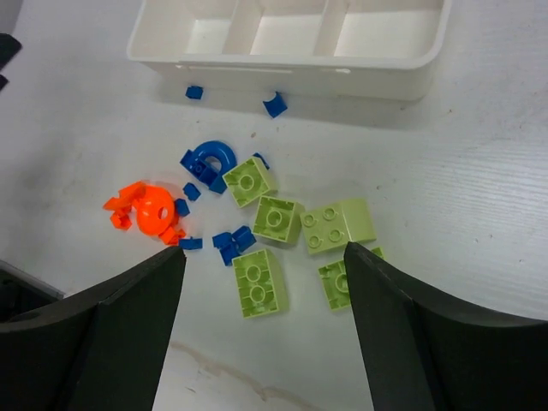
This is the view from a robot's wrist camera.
Ignoring left-right and up-down, how far ahead of the fingers along the gripper's pointing direction is the blue arch-shaped plastic brick at (194, 162)?
A. 0.29 metres
B. 0.15 metres
C. 1.10 metres
D. 0.57 metres
B. 0.15 metres
what sideways move puts the gripper in line with the orange round lego at (157, 205)?
A. left 0.11 metres
B. right 0.11 metres
A. left 0.11 metres
Please report the left/right offset of the white tray at (331, 47) from the gripper.
A. right 0.05 metres
B. left 0.05 metres
A. right 0.05 metres
Forward gap along the approach axis between gripper tips and the lime brick at (248, 180)?
A. 0.12 metres
B. 0.08 metres
A. 0.12 metres
Tell me how far the end effector's fingertips are from the lime green square lego at (259, 276).
A. 0.21 metres
B. 0.11 metres
B. 0.11 metres
Is the blue arch-shaped plastic brick at (194, 162) right of the gripper or left of it?
A. right
B. left
B. left
